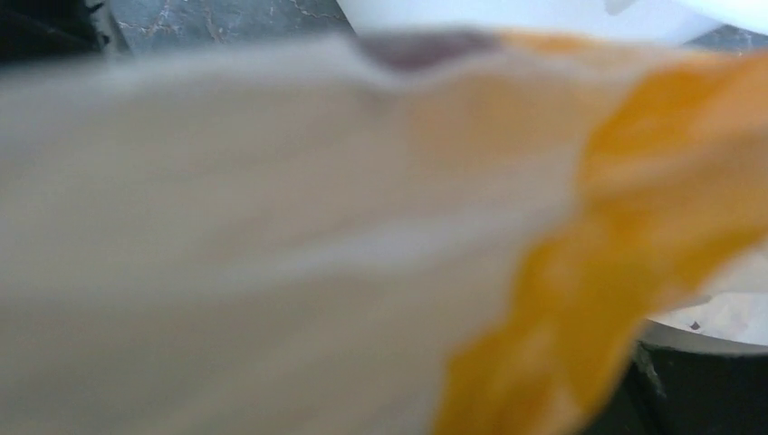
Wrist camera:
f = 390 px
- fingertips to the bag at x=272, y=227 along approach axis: 3 cm.
